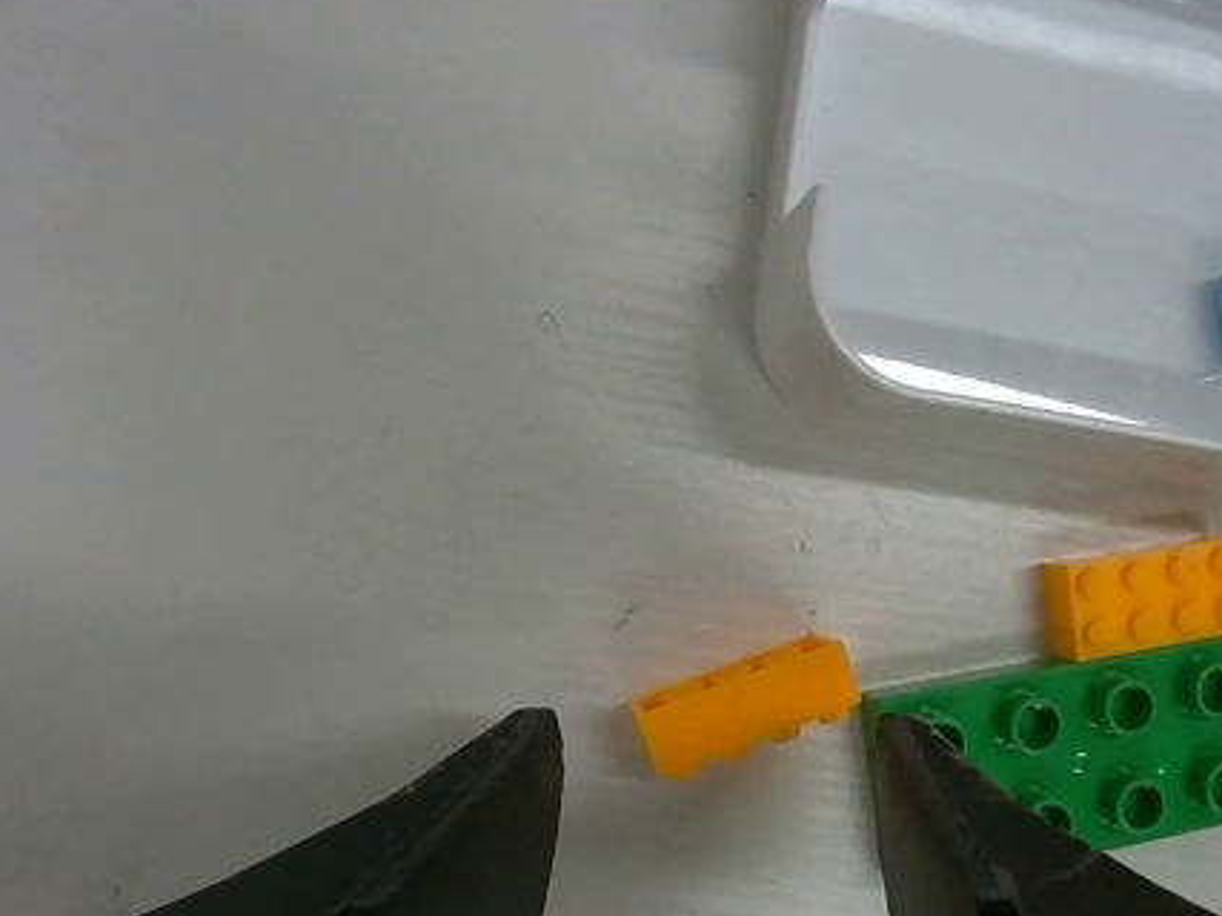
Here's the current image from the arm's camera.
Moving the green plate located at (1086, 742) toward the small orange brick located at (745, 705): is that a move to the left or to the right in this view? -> left
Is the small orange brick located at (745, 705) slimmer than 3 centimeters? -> yes
